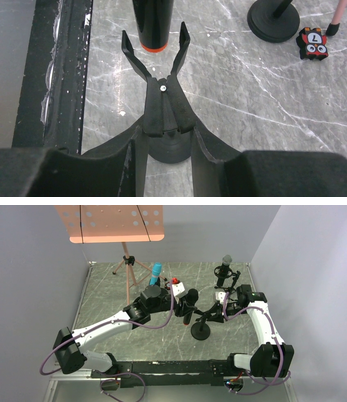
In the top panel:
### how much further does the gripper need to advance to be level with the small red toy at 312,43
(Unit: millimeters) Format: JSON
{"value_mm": 249}

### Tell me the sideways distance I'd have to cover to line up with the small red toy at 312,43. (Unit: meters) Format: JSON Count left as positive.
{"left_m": -0.295}

